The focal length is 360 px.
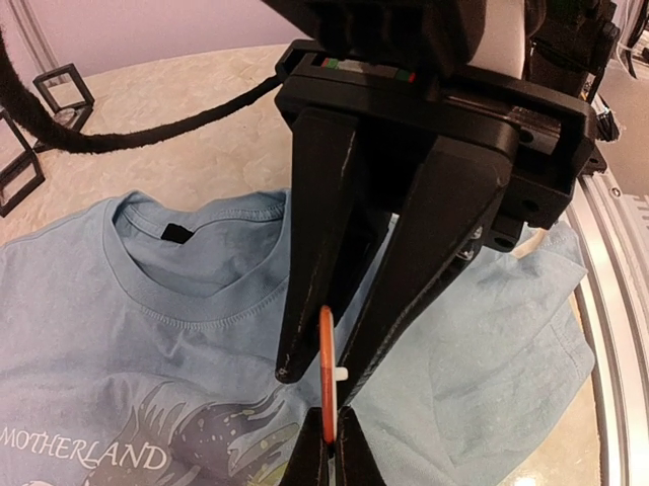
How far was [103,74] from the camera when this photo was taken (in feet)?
1.44

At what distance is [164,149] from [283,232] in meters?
0.17

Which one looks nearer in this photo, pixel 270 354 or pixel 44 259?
pixel 270 354

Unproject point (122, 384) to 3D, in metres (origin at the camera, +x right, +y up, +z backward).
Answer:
(-0.127, -0.088, -0.188)

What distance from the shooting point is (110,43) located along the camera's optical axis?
1.557 feet

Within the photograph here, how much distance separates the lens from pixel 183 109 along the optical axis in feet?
1.14

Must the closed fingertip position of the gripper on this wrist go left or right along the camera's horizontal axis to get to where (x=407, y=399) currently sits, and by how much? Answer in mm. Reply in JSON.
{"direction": "right", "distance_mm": 41}

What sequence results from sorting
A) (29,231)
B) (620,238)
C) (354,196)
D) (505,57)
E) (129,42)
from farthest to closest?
(129,42), (29,231), (620,238), (354,196), (505,57)

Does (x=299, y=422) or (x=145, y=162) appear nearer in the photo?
(x=299, y=422)

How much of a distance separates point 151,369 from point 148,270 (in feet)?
0.23

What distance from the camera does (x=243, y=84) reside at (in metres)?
0.37

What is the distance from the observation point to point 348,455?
0.225ft

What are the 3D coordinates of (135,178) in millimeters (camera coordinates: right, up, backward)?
(-174, 59, -294)

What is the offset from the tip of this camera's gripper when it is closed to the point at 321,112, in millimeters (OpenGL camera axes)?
(-2, 88, -3)

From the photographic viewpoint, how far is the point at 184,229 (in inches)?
9.55

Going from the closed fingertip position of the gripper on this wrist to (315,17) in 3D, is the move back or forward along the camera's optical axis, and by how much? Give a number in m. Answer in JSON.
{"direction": "back", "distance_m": 0.042}

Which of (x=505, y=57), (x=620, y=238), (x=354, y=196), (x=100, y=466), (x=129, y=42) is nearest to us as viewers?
(x=505, y=57)

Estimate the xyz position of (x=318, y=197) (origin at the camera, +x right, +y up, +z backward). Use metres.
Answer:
(-0.002, 0.012, -0.093)

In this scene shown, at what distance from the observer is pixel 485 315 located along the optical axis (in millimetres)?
198

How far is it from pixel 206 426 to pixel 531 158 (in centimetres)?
19.4

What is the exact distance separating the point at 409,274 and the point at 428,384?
0.12 metres

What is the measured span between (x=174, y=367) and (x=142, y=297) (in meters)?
0.06

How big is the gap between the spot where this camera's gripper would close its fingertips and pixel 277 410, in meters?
0.09

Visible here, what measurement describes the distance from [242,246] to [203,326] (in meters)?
0.06

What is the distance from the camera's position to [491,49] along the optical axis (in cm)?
7.6

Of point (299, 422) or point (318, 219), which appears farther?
point (299, 422)

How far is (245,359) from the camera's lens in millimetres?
195
